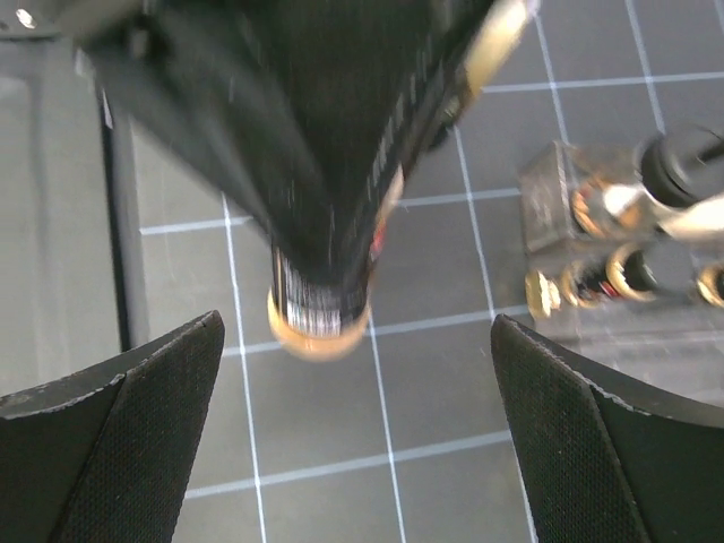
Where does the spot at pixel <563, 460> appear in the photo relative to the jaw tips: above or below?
below
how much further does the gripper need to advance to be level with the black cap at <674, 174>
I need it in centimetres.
17.0
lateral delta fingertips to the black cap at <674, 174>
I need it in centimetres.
right by 22.2
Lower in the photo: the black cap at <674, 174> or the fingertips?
the fingertips
